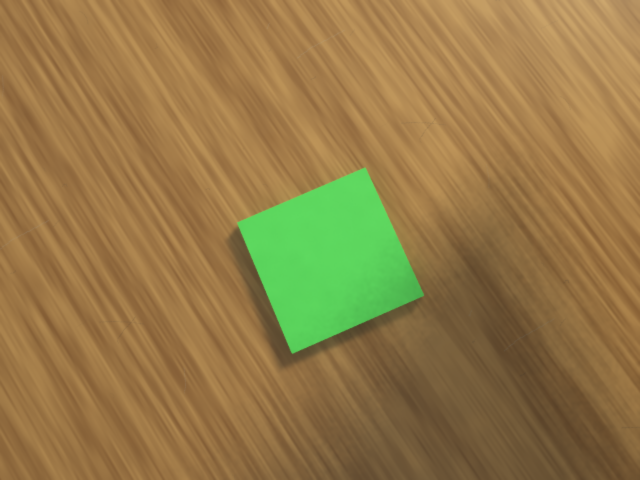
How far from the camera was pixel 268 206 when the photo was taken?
261 mm

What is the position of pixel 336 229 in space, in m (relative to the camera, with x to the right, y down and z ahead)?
(0.007, -0.005, 0.253)

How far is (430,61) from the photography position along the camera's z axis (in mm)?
269

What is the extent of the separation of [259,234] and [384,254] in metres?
0.055

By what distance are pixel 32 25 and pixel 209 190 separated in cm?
11.8

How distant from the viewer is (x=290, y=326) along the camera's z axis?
24.8cm

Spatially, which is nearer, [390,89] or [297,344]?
[297,344]

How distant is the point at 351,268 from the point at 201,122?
96 mm

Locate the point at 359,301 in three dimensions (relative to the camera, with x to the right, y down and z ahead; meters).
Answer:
(0.017, 0.026, 0.249)

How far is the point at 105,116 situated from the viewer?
26.8 cm

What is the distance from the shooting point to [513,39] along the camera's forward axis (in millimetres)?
269

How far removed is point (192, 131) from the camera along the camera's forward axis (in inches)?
10.49

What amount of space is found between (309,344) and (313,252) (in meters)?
0.039

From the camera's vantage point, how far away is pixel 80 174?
26.5 cm

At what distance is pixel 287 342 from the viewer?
24.7 centimetres
